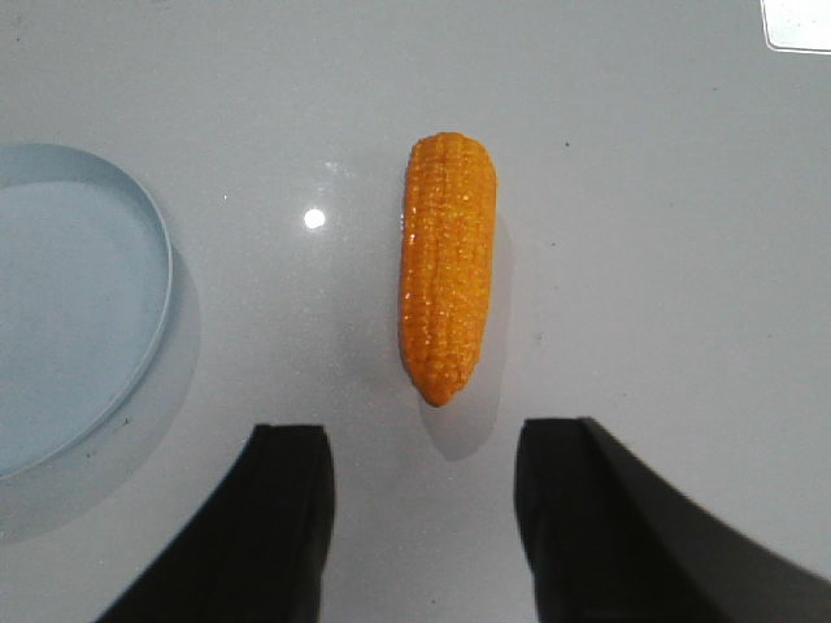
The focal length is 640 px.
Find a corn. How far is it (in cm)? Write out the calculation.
Location: (448, 266)
Edges: (442, 406), (452, 132)
Apparent size = √((452 − 442)² + (406 − 132)²) = 274 px
Actual size ≈ 13.3 cm
Depth = focal length × actual size / apparent size = 640 × 13.3 / 274 = 31.1 cm
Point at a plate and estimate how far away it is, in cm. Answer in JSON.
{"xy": [78, 305], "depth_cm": 32.9}
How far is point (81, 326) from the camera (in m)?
0.324
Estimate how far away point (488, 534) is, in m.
0.277
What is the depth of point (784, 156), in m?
0.349
